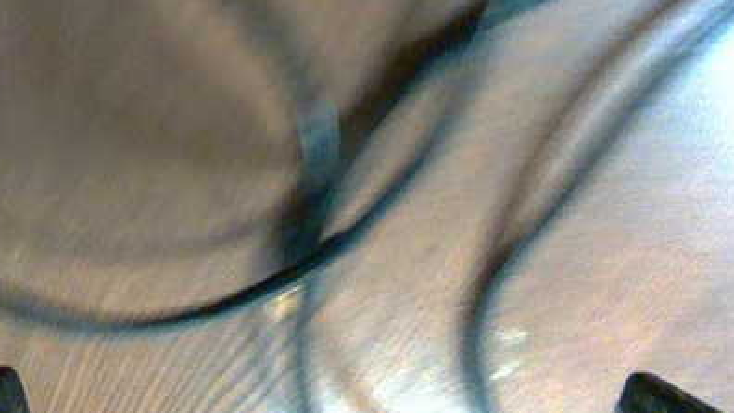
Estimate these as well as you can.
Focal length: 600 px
less depth (the surface at (63, 67) vs the surface at (634, 389)) ... The surface at (634, 389)
closer to viewer the surface at (577, 382) vs the surface at (232, 173) ... The surface at (232, 173)
the surface at (115, 319) camera depth ... 19 cm
camera depth of the surface at (178, 139) ... 16 cm
the surface at (310, 284) range from camera ... 19 cm
Distance (the surface at (577, 382), the surface at (634, 389)) ... 12 cm
